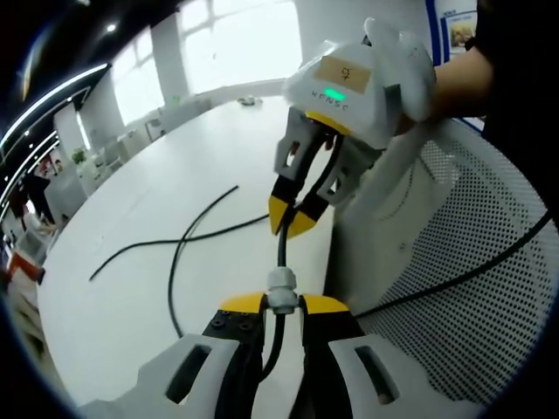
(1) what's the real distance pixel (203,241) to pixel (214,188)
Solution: about 6.6 inches
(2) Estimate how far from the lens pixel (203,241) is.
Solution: about 12.5 inches
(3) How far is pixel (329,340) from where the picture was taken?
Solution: about 2.4 inches
